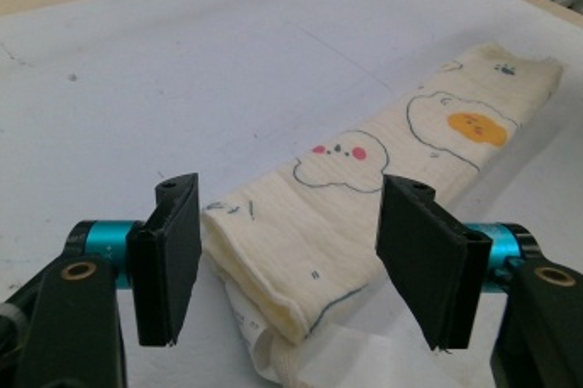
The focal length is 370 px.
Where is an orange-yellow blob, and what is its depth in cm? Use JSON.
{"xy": [477, 127], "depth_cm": 23.4}
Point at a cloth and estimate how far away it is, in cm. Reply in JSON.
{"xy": [290, 227], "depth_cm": 16.6}
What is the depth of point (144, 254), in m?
0.072
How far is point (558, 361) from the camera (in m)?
0.051
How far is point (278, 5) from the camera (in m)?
0.351
